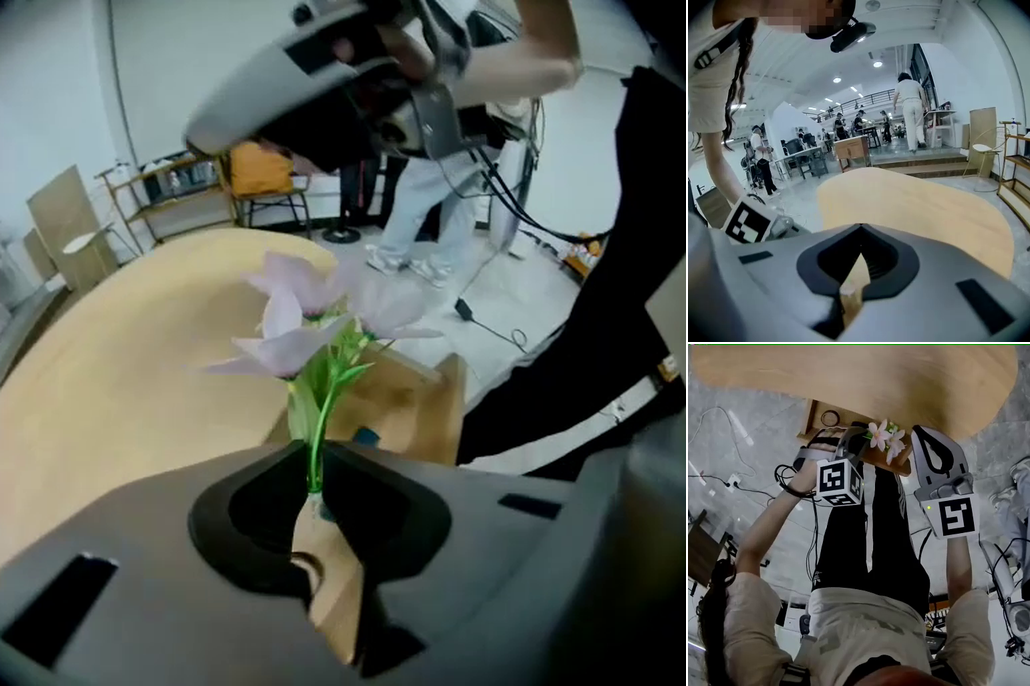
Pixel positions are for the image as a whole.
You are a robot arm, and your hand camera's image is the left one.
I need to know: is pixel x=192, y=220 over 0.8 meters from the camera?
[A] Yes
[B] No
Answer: A
